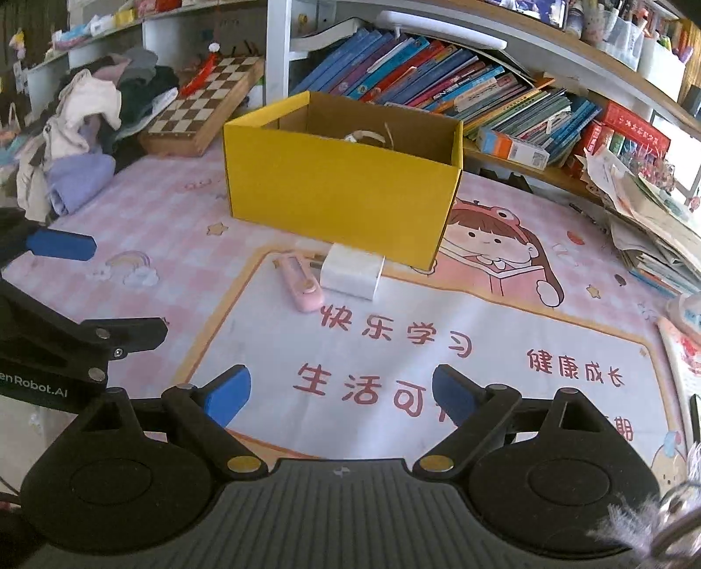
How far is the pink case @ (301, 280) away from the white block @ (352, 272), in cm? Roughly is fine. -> 5 cm
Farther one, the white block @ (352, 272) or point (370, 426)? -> the white block @ (352, 272)
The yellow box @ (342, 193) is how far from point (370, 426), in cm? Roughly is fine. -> 21 cm
